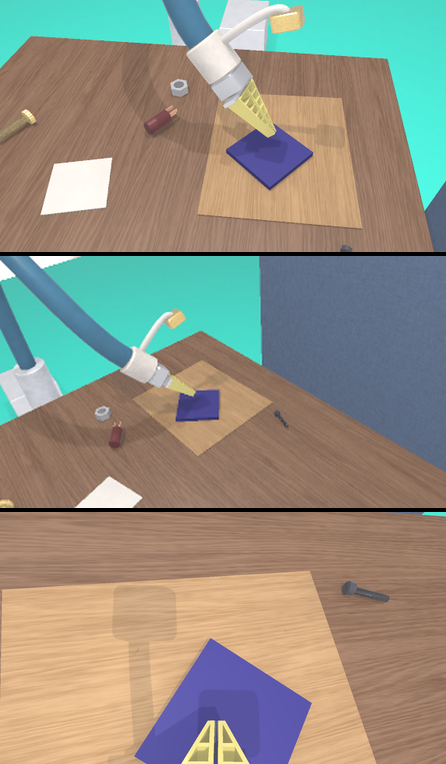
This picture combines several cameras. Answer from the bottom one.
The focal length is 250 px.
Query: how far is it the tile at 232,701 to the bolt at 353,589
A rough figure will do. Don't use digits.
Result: seven inches
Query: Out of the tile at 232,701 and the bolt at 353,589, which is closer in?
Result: the tile
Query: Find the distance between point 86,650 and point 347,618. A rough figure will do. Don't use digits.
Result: ten inches
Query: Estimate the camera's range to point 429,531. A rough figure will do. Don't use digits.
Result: fourteen inches
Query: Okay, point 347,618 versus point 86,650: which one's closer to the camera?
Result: point 86,650
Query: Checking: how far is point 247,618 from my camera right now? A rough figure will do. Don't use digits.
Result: nine inches
